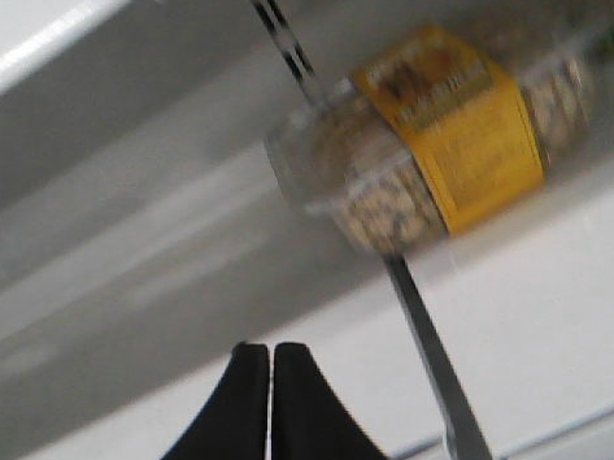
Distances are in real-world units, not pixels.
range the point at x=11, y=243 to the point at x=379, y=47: 42.2 cm
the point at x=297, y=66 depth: 59.4 cm
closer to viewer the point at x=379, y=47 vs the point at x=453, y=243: the point at x=453, y=243
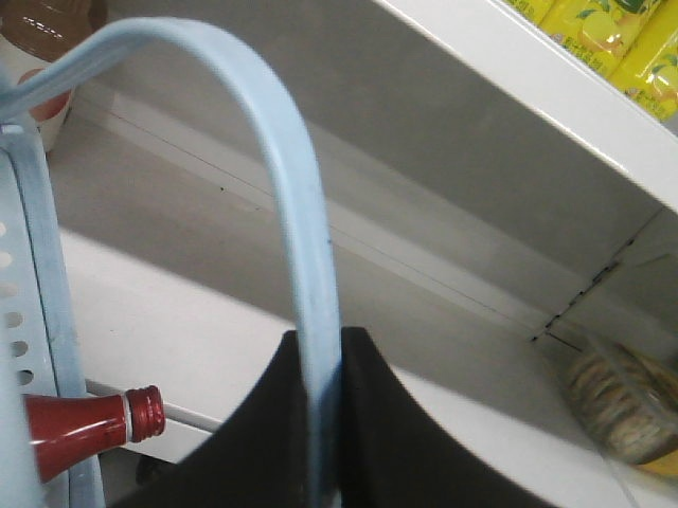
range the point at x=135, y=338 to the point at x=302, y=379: 32.2 cm
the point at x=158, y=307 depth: 41.5 cm
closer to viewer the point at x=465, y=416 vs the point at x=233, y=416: the point at x=233, y=416
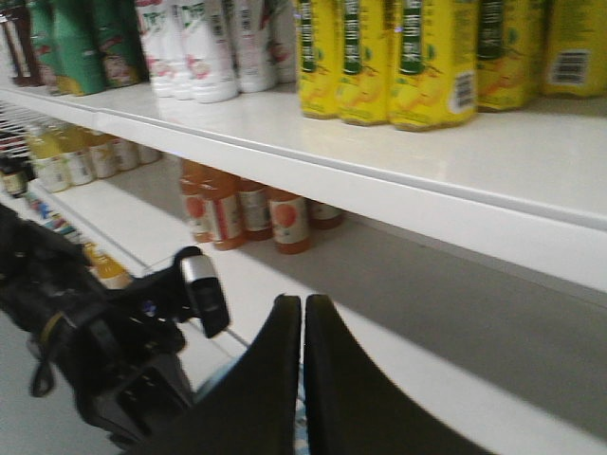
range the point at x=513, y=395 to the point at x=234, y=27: 54.7 cm
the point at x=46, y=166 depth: 121.6 cm
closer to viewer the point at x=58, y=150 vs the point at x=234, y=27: the point at x=234, y=27
